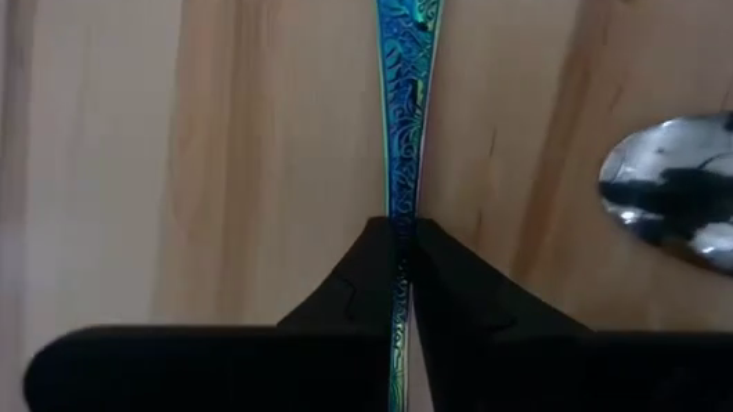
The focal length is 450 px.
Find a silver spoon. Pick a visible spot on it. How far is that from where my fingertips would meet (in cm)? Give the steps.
Where the fingertips would meet: pixel (409, 245), depth ≈ 11.0 cm
Silver spoon: pixel (704, 176), depth ≈ 9.3 cm
Ahead = object depth - fingertip depth = 9.3 - 11.0 = -1.7 cm
Right of the fingertips ≈ 6.0 cm
Down from the fingertips ≈ -1.7 cm
Total distance = √(ahead² + right² + down²) = √((-1.7)² + 6.0² + (-1.7)²) = 6.5 cm
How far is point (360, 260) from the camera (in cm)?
8.1
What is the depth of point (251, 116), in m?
0.112
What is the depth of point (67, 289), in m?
0.129
